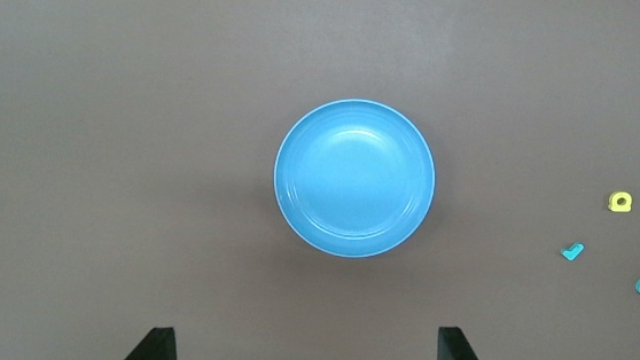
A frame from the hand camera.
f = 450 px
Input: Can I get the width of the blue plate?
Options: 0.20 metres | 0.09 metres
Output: 0.20 metres
